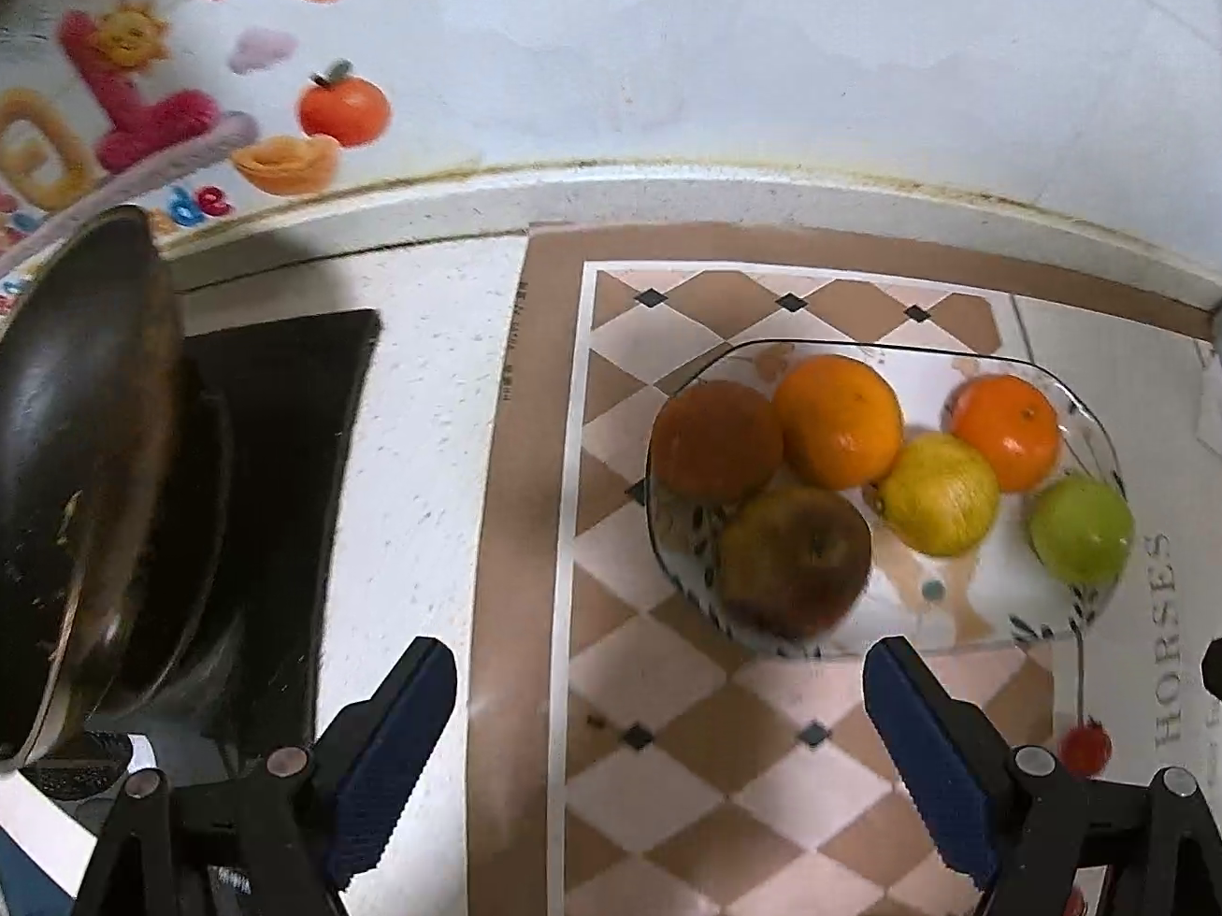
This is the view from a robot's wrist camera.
If the patterned oval plate @ 1088,601 were slid to the dark brown fruit @ 716,439, which way would it move in the image, down or up?
Up
With the dark brown fruit @ 716,439 as the goal, is the required motion of the patterned oval plate @ 1088,601 to the left or to the right in the image?
Left
Is the dark brown fruit @ 716,439 too wide to fit between the fingers when they open to 20 millimetres? Return a boolean.
True
Which direction must the brown apple be moved, horizontally, to be centred in the photograph?
Left
